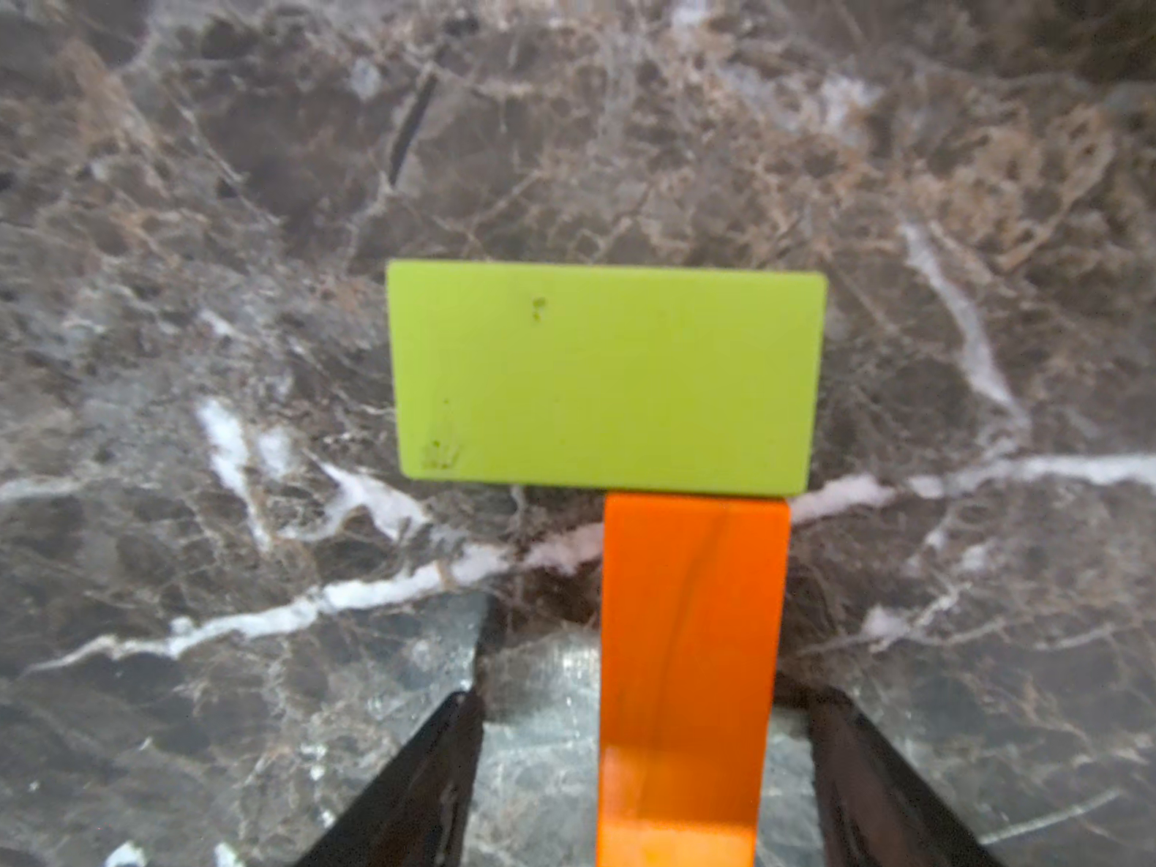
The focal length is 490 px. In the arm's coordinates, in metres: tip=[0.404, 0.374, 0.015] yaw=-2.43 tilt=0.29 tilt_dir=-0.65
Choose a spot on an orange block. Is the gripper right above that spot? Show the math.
Orange block: pixel (693, 553)
Going straight down, the gripper lands at: (645, 720)
Offset right in the picture ~ 0.008 m
Offset up in the picture ~ 0.038 m
Picture right, in the arm's axes = (cos(yaw), sin(yaw)) = (cos(-2.43), sin(-2.43)) = (-0.757, -0.653)
Picture up, in the arm's axes = (-sin(yaw), cos(yaw)) = (0.653, -0.757)
Move = offset right * picture right + offset up * picture up = 0.008 * (-0.757, -0.653) + 0.038 * (0.653, -0.757) = (0.019, -0.034) m
Target = tip + move = (0.404, 0.374) + (0.019, -0.034) = (0.423, 0.340) m
Distance to move = sqrt(0.019**2 + (-0.034)**2) = 0.039 m
Lined up (within 0.02 m)? 0.039 >= 0.02, so no
